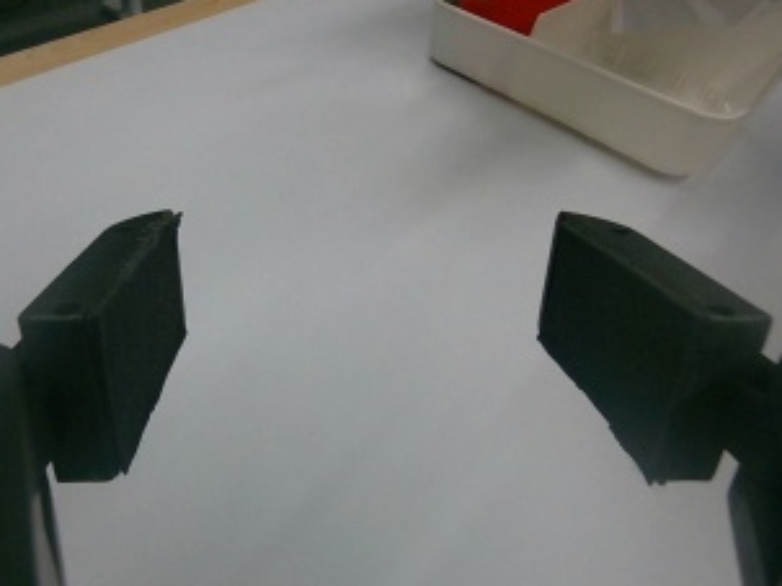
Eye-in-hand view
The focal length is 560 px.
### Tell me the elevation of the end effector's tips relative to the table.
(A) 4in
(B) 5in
B

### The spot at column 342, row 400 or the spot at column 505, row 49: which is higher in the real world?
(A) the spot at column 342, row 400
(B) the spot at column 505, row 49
B

